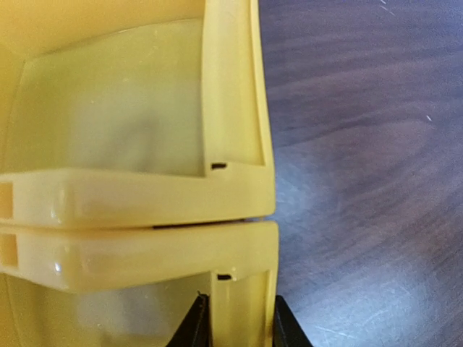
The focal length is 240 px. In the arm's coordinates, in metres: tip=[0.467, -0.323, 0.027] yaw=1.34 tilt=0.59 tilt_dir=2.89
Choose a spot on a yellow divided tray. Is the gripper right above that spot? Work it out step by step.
Yellow divided tray: at (134, 117)
Going straight down, the gripper lands at: (240, 307)
Error right in the picture ≈ -0.054 m
Error up in the picture ≈ 0.087 m
Picture right, in the arm's axes = (cos(yaw), sin(yaw)) = (cos(1.34), sin(1.34)) = (0.229, 0.973)
Picture up, in the arm's axes = (-sin(yaw), cos(yaw)) = (-0.973, 0.229)
Move = error right × picture right + error up × picture up = -0.054 × (0.229, 0.973) + 0.087 × (-0.973, 0.229) = (-0.097, -0.033) m
New position = tip + move = (0.467, -0.323) + (-0.097, -0.033) = (0.370, -0.356) m
Length of the move = √((-0.097)² + (-0.033)²) = 0.102 m
Lined up (within 0.02 m)? 0.102 ≥ 0.02, so no
